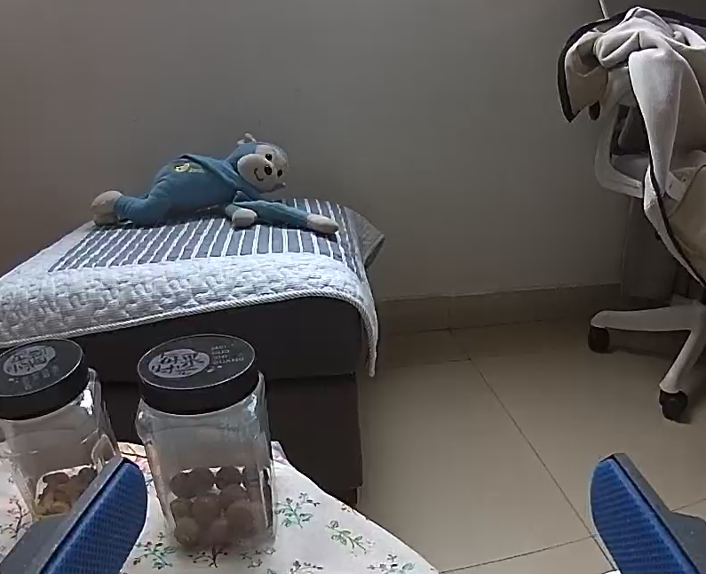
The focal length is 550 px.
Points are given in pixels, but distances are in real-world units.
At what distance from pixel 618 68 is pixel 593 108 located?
163 millimetres

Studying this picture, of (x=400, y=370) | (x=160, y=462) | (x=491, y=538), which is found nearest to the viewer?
(x=160, y=462)

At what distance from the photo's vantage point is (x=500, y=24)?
45.81 inches

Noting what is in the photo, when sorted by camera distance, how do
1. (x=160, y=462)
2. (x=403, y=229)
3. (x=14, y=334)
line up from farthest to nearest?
(x=403, y=229)
(x=14, y=334)
(x=160, y=462)

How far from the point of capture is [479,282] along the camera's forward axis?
1.379 meters

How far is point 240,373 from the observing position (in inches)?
14.91

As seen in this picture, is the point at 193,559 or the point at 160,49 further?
the point at 160,49

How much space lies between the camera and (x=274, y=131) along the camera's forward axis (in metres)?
1.182

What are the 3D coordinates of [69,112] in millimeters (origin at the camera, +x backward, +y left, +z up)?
(-1087, 645, 402)

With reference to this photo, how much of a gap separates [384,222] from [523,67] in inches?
20.13

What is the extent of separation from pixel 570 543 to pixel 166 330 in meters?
0.638

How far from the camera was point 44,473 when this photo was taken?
0.359 m

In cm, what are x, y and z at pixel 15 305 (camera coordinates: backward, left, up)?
(-65.6, 46.7, -2.0)

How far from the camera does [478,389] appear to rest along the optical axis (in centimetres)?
111.4

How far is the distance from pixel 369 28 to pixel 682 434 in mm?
1078

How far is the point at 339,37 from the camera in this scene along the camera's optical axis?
113.0 cm

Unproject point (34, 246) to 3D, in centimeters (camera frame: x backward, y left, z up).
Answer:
(-117.0, 77.4, 10.5)

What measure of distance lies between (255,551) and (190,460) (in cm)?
10.2

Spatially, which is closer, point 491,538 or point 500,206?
point 491,538

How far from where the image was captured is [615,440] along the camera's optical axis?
91.6 centimetres

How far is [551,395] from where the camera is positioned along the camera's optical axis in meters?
1.079

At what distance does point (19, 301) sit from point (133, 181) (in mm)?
571

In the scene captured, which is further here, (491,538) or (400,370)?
(400,370)
